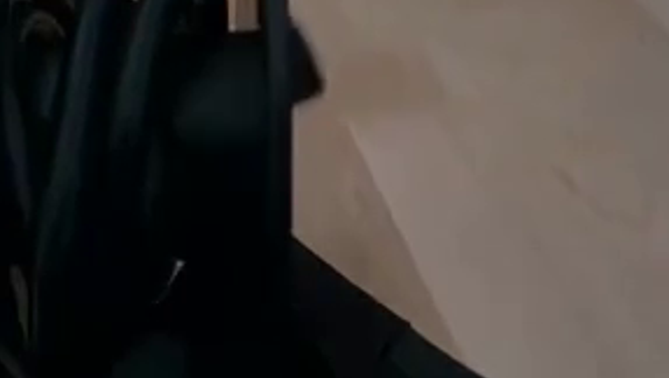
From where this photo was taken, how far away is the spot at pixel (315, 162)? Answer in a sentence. In camera coordinates, the spot at pixel (315, 162) has a depth of 327 millimetres.
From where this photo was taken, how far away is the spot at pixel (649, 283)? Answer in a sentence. In camera coordinates, the spot at pixel (649, 283) has a depth of 276 millimetres.
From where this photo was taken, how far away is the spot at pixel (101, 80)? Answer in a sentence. In camera coordinates, the spot at pixel (101, 80) has a depth of 87 millimetres.
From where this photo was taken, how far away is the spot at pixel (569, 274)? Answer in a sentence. In camera coordinates, the spot at pixel (569, 274) has a depth of 283 millimetres.
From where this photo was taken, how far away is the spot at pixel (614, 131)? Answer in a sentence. In camera coordinates, the spot at pixel (614, 131) has a depth of 307 millimetres.
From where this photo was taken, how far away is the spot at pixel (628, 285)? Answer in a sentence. In camera coordinates, the spot at pixel (628, 285) has a depth of 277 millimetres.
